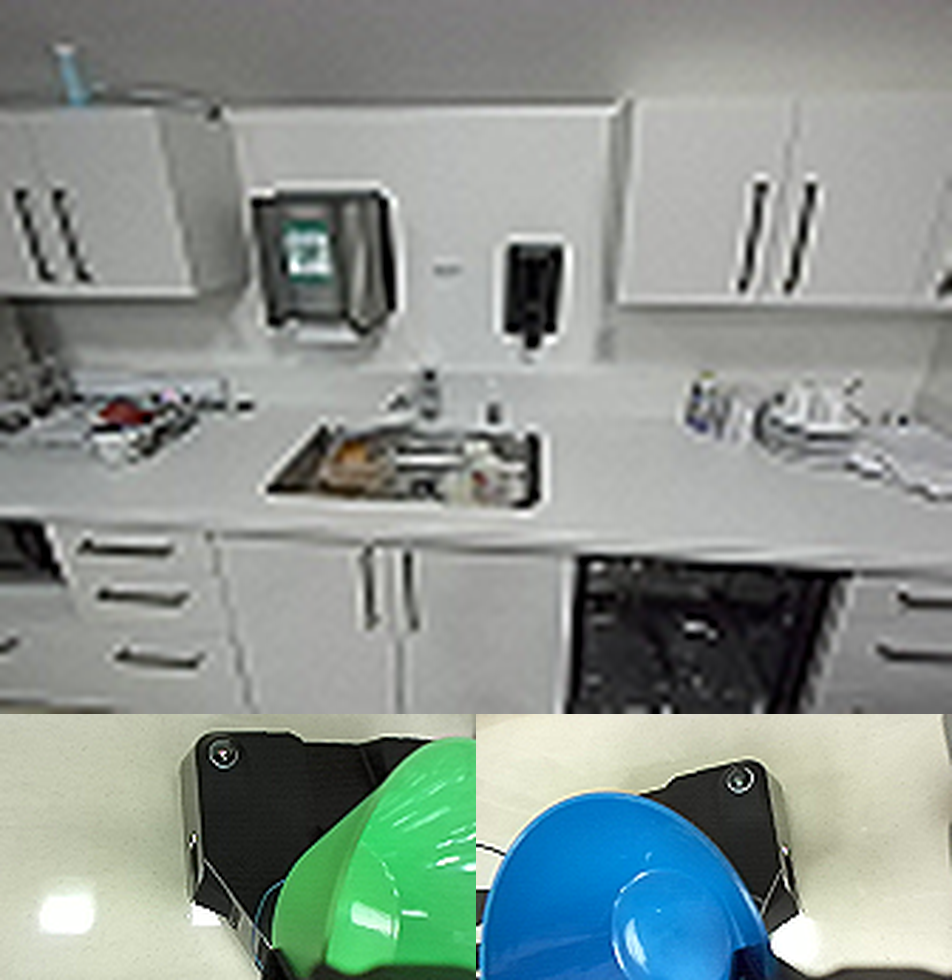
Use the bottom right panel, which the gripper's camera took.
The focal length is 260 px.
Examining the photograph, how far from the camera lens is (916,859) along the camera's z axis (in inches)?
26.13

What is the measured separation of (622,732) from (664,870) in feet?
3.507

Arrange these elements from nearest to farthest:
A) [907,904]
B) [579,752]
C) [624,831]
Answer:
[624,831]
[907,904]
[579,752]

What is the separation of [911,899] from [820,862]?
0.769 ft

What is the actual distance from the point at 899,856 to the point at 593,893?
0.757 meters

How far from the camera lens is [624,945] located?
0.617 ft

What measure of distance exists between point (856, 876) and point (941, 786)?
0.329 m

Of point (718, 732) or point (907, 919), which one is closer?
point (907, 919)

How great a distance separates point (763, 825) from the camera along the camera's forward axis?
52.3cm

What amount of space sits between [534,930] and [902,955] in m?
0.827

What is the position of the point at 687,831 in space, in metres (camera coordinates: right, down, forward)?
(-0.015, -0.009, 0.142)

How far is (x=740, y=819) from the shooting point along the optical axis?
1.760 feet

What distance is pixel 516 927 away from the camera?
6.56 inches

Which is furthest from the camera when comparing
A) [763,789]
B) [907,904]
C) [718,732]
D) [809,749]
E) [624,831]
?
[718,732]

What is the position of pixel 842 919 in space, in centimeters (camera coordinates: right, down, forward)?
(35.3, 19.8, 69.7)

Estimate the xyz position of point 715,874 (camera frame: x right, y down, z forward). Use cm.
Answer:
(0.1, 1.5, 14.6)

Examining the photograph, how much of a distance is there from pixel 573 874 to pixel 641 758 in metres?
0.927

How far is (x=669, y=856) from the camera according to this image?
6.64 inches

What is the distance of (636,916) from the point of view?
0.608 ft

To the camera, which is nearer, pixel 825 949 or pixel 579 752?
pixel 825 949

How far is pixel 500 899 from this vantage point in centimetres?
16.0

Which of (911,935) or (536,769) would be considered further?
(536,769)

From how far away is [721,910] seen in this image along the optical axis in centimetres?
15.7
